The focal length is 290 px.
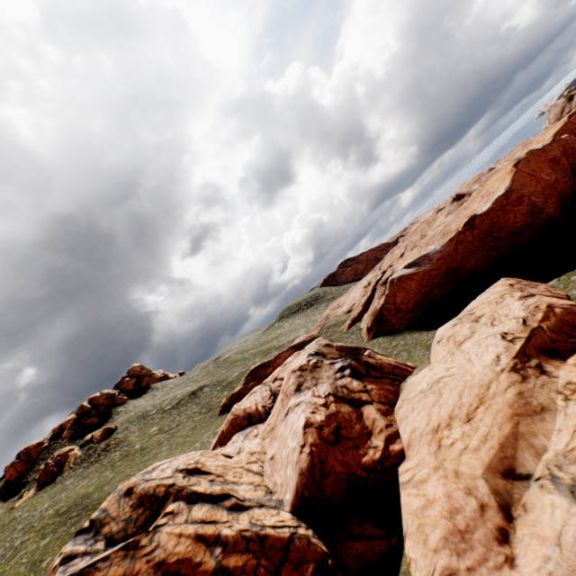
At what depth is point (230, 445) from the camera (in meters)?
24.8

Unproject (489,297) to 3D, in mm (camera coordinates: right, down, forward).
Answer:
(15638, 735, 22391)

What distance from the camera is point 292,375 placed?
2297cm

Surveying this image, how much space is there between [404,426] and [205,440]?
24.5 meters

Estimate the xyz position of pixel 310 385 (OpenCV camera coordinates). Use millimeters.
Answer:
(1677, 7136, 21047)

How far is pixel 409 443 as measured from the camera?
48.7 feet

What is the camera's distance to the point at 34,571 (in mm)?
24094

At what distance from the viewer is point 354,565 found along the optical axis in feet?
39.3

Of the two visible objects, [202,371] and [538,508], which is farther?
[202,371]

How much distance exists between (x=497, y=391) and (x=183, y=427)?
39290mm

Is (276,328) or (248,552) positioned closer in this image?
(248,552)

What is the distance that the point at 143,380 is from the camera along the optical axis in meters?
67.4

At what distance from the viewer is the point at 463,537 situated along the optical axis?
10148 millimetres

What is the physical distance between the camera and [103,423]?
53.5 m

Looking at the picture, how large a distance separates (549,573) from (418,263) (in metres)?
28.5

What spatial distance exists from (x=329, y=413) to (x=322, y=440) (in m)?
2.29

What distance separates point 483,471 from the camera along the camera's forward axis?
11.2m

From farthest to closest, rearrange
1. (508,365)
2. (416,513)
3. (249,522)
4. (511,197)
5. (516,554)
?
(511,197) → (508,365) → (249,522) → (416,513) → (516,554)

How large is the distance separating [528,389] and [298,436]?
11.3 m

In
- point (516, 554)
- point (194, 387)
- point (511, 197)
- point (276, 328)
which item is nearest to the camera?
point (516, 554)

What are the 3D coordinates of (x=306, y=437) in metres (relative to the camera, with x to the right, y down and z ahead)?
(0.98, 7.98, 15.33)

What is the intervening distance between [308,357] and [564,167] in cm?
4170

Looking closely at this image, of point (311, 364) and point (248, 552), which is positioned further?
point (311, 364)
